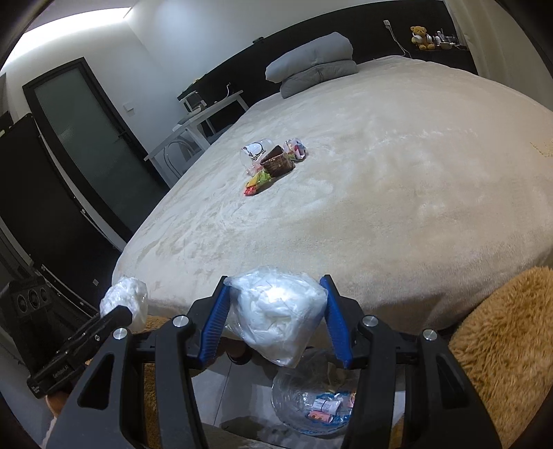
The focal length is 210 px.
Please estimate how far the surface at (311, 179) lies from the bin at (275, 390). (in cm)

Approximately 50.4cm.

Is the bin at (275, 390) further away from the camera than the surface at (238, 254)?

yes

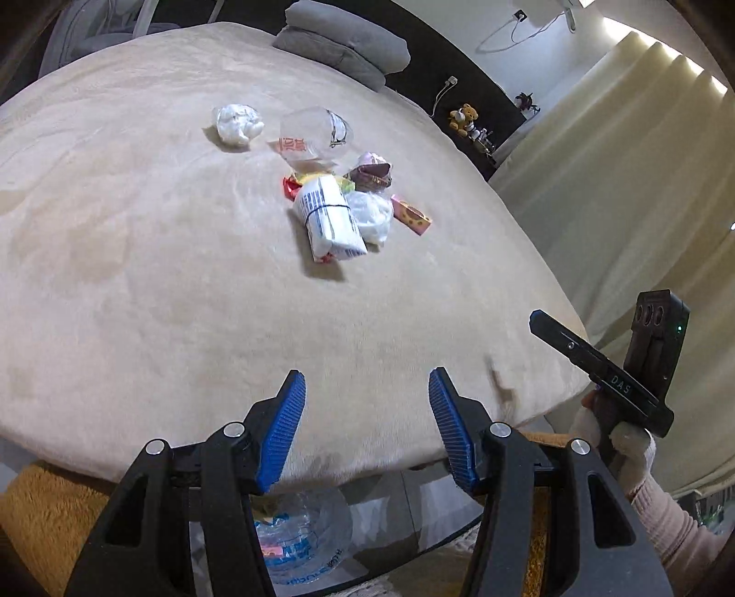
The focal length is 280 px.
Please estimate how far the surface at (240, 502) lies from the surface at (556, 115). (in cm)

Approximately 243.0cm.

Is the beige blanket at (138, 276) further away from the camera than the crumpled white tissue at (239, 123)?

no

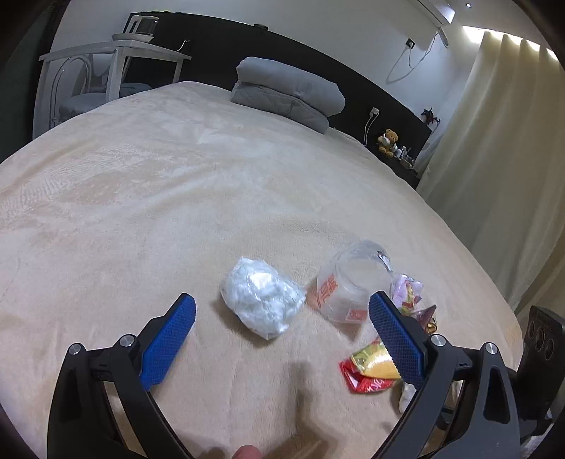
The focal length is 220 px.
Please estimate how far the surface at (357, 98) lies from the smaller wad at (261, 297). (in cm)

Approximately 195.0cm.

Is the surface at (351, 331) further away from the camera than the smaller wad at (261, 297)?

yes

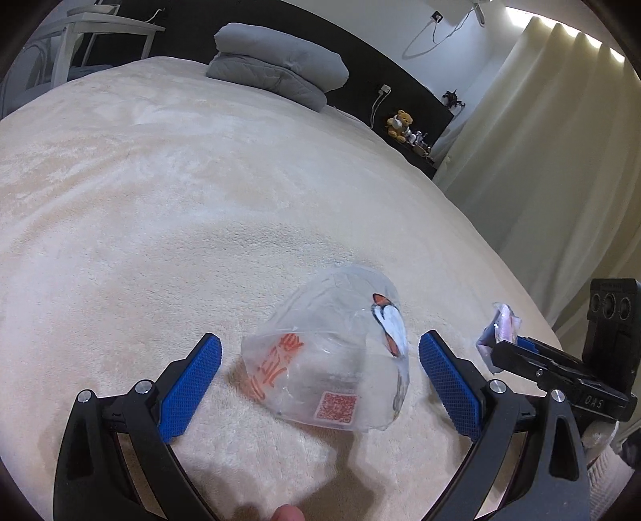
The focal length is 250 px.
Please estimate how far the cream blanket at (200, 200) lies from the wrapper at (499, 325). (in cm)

Approximately 24.8cm.

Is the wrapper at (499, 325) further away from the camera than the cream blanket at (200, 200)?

no

